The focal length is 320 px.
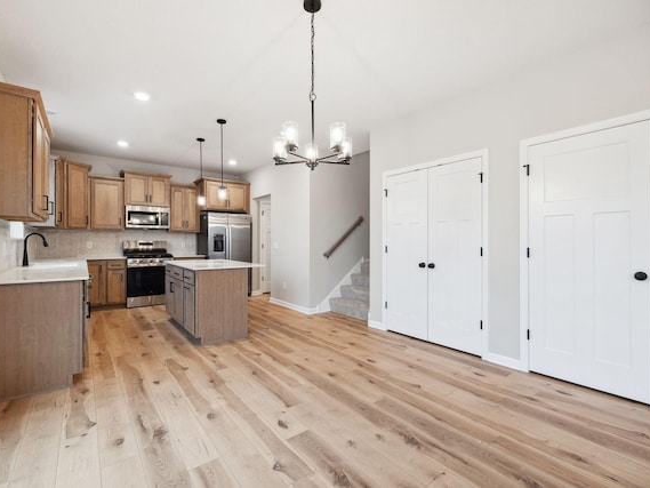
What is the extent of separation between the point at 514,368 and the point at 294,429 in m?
2.24

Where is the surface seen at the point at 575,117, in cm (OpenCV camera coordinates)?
(208, -106, 271)

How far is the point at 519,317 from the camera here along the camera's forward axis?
10.0 ft

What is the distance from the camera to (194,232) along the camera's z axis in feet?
22.2

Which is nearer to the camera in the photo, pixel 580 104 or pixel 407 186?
pixel 580 104

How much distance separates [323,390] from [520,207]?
95.6 inches

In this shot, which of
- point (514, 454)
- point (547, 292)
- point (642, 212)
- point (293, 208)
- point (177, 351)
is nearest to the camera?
point (514, 454)

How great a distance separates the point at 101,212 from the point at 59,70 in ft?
10.6

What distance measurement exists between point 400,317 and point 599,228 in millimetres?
2218

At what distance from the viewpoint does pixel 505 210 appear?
315 centimetres

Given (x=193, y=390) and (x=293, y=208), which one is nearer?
(x=193, y=390)

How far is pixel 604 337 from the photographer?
102 inches

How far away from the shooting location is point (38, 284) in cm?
242

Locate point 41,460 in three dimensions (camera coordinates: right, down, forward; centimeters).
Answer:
(-155, 118, 169)

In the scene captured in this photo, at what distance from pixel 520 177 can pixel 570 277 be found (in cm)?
97

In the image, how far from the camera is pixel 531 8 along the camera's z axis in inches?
86.4

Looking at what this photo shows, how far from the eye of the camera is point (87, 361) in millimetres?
3098

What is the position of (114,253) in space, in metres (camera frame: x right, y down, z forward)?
(-4.03, 0.17, 5.98)

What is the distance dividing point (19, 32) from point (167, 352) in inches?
119

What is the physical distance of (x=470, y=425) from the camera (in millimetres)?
2116

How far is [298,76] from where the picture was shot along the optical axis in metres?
3.04

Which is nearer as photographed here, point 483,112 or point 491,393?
point 491,393

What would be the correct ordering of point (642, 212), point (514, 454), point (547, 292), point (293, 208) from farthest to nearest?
point (293, 208) → point (547, 292) → point (642, 212) → point (514, 454)
